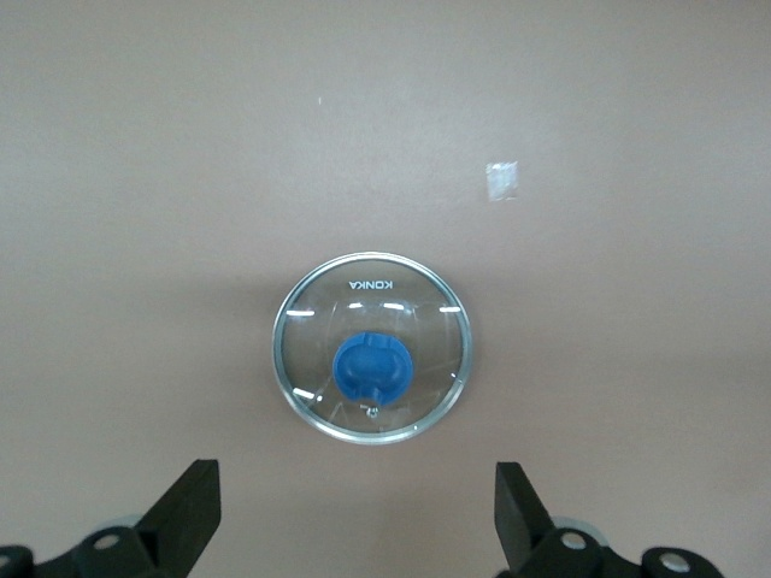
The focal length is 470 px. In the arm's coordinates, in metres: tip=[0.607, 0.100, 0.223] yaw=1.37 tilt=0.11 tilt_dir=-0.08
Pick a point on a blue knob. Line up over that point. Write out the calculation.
Blue knob: at (374, 370)
Spot straight below the gripper: (373, 312)
Offset right in the picture ≈ 0.000 m
Offset up in the picture ≈ -0.037 m
Picture right, in the arm's axes = (cos(yaw), sin(yaw)) = (cos(1.37), sin(1.37)) = (0.199, 0.980)
Picture up, in the arm's axes = (-sin(yaw), cos(yaw)) = (-0.980, 0.199)
Move = offset right × picture right + offset up × picture up = 0.000 × (0.199, 0.980) + (-0.037) × (-0.980, 0.199) = (0.036, -0.007) m
Target = tip + move = (0.607, 0.100) + (0.036, -0.007) = (0.643, 0.093) m
Length of the move = √(0.036² + (-0.007)²) = 0.037 m
Already lined up (within 0.02 m)? 0.037 ≥ 0.02, so no
